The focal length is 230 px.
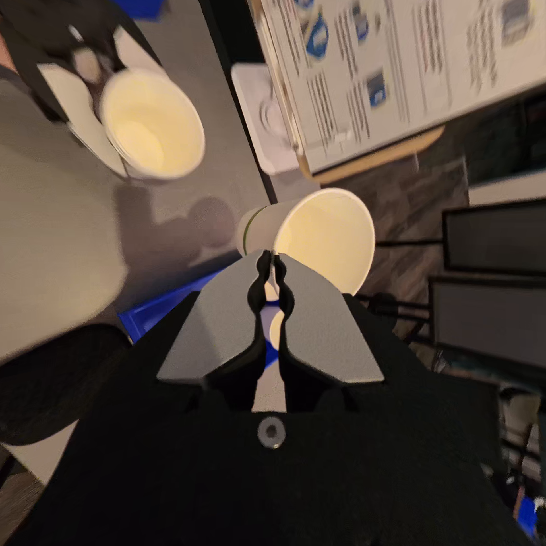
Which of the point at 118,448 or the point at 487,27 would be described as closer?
the point at 118,448

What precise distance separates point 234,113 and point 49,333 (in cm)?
52.3

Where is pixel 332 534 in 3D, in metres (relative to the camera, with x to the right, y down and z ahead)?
(0.010, 0.042, 0.037)

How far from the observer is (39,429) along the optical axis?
33.2 cm

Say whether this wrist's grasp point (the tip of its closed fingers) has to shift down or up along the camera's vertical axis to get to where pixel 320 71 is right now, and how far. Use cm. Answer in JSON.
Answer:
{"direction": "up", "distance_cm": 30.5}

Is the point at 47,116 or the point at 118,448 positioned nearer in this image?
the point at 118,448

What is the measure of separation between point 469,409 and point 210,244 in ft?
3.668

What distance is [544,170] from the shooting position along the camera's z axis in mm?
2581

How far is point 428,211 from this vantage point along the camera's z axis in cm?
256.0

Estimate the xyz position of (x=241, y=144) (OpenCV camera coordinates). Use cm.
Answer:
(-7.0, -28.1, 50.2)

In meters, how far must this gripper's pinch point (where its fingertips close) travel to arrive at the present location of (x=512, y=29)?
0.403

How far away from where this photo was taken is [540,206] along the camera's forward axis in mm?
662

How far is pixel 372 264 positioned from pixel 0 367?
2.114 metres

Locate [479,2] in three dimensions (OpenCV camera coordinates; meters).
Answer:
(0.237, -0.311, 0.263)

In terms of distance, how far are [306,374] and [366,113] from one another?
0.420 m

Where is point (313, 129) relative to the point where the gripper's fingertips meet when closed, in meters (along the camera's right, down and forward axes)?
(0.071, -0.238, 0.253)

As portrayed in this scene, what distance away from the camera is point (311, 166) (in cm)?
42.4

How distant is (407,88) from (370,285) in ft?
6.071

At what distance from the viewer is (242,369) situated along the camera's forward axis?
0.219ft

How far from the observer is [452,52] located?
0.286 metres

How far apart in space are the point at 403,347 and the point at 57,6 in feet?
1.113

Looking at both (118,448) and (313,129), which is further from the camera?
(313,129)

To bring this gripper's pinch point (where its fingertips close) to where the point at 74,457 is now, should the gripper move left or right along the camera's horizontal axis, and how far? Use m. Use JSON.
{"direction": "left", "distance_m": 0.041}

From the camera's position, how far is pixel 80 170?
1.169ft

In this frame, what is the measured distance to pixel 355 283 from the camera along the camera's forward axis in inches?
7.30

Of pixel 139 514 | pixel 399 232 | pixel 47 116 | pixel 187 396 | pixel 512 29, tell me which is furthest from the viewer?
pixel 399 232

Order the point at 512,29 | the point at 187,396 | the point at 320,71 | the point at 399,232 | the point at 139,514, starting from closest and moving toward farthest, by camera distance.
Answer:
the point at 139,514 → the point at 187,396 → the point at 512,29 → the point at 320,71 → the point at 399,232
